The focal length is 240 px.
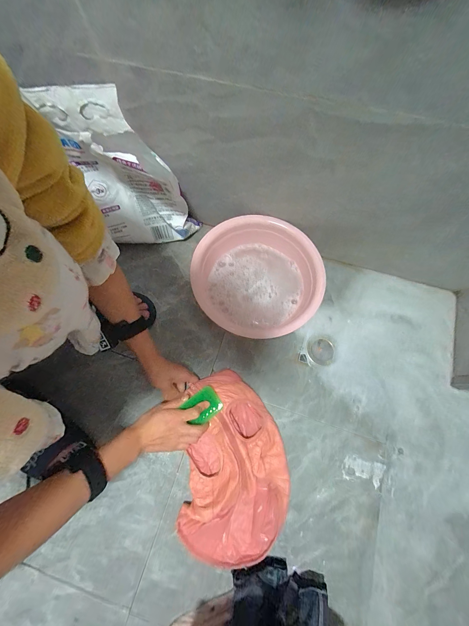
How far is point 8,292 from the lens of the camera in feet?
0.50

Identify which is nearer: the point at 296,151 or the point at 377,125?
the point at 377,125

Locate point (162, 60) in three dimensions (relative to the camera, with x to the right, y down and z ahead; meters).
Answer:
(-0.103, -0.363, 0.341)

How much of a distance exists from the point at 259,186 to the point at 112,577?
786mm

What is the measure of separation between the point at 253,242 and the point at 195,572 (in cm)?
67.4

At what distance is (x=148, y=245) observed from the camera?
0.63 m

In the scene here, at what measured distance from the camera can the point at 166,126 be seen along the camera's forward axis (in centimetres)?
43.0

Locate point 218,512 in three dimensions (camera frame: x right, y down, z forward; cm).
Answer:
(-3.0, 36.6, 43.7)

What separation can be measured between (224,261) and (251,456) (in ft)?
1.42

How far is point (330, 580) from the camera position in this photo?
0.43 metres

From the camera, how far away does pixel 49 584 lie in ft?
1.38

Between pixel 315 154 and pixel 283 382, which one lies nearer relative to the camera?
pixel 315 154

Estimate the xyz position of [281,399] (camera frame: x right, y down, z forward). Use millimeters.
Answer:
(103, 191, 524)

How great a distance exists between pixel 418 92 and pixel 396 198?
16.6cm

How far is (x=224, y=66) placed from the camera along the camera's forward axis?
12.72 inches

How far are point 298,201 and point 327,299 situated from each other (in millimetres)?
247

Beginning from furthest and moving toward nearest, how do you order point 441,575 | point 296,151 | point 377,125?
point 441,575 > point 296,151 > point 377,125

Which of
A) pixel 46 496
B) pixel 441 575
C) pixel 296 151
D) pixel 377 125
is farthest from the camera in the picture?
pixel 441 575

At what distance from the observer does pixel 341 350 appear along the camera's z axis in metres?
0.55

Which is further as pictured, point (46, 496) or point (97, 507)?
point (97, 507)

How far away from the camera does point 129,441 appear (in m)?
0.40

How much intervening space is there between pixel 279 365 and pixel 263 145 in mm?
434

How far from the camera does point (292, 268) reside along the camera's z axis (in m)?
0.59
